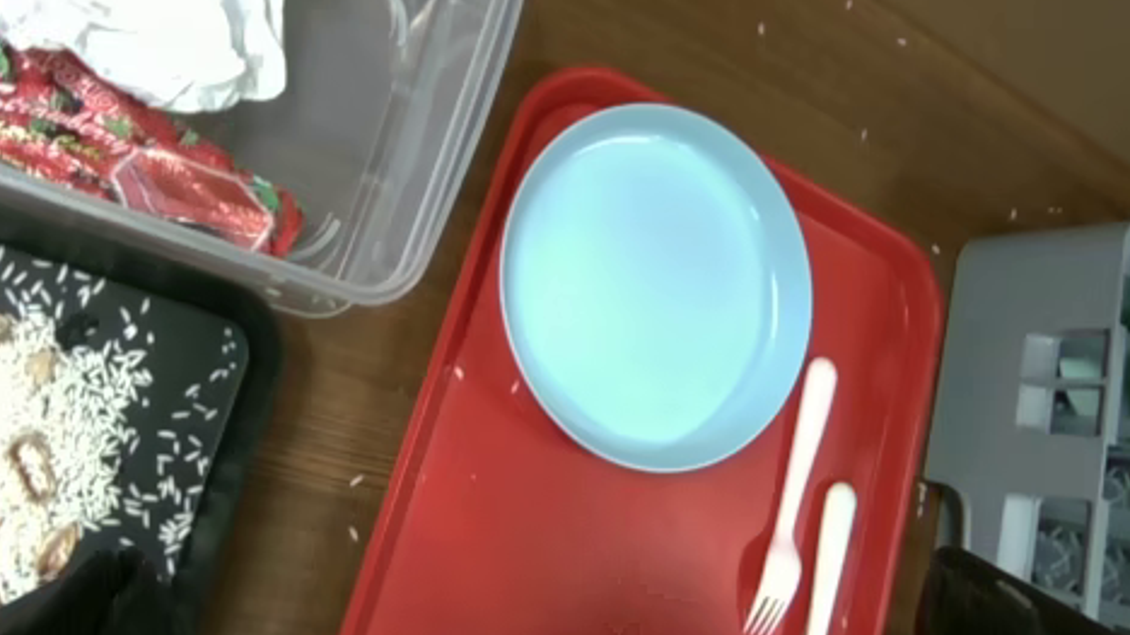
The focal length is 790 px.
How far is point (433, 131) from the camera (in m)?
0.312
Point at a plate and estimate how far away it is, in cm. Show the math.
Position in the image: (653, 245)
Opposite edges: (655, 105), (655, 469)
Span in the image = 469 − 105 = 364 px
Real span ≈ 18.4 cm
Distance = focal length × real span ÷ span in the image = 790 × 18.4 ÷ 364 = 39.9 cm
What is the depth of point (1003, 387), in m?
0.460
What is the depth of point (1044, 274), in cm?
46.1
